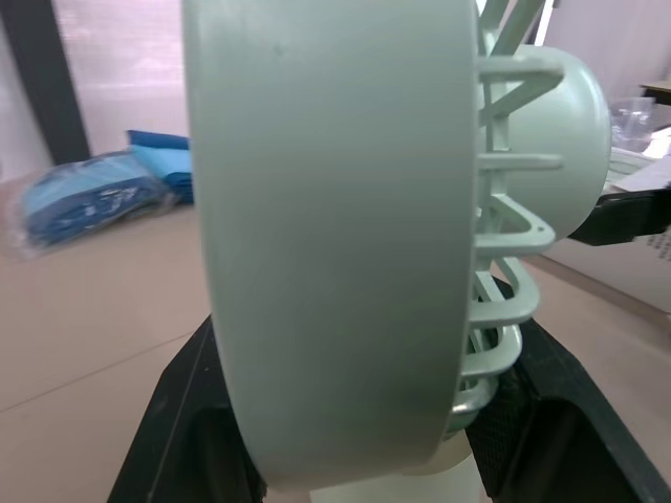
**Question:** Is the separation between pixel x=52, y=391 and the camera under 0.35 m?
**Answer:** yes

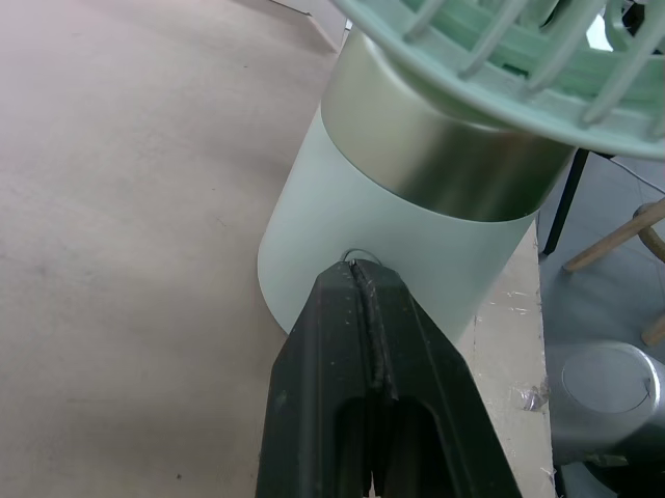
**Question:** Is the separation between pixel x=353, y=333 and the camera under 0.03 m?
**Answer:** no

